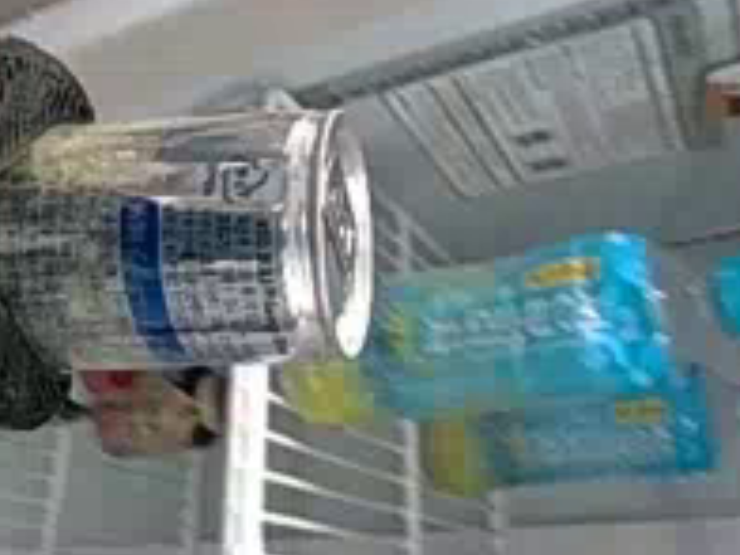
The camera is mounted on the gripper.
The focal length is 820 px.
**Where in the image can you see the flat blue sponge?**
I can't spot any flat blue sponge.

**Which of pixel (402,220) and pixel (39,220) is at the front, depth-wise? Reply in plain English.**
Pixel (39,220), I think.

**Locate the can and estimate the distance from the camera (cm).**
(235,235), 15.2 cm

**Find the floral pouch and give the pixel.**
I can't see the floral pouch here.

